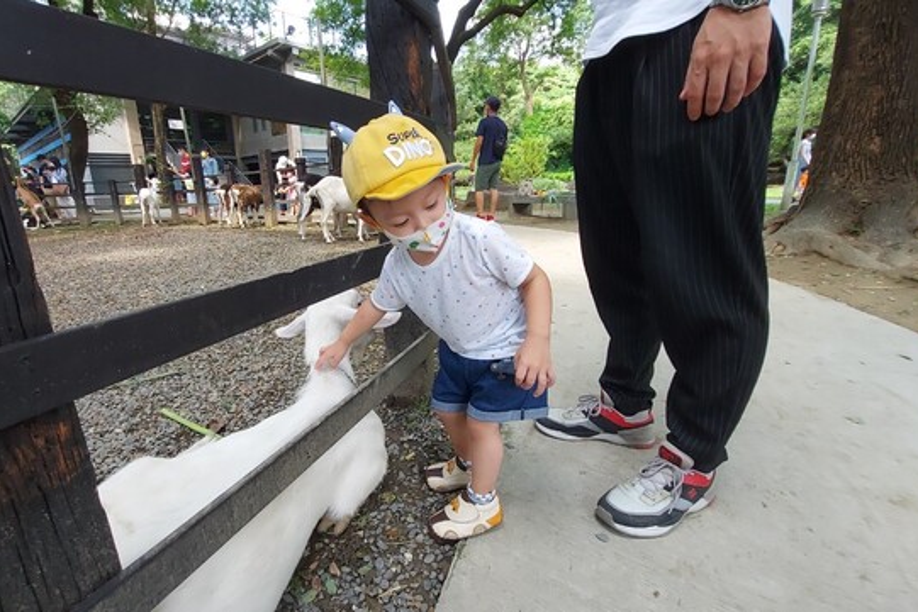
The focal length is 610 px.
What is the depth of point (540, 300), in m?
1.020
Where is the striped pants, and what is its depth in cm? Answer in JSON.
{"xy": [676, 234], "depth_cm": 99.7}
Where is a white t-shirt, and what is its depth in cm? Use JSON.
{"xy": [464, 289], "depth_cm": 104.6}
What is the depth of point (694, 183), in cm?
95.7
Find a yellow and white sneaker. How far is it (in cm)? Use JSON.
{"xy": [464, 519], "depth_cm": 111.1}
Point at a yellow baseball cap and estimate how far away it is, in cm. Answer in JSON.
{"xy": [392, 158], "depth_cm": 91.1}
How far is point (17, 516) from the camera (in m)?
0.679
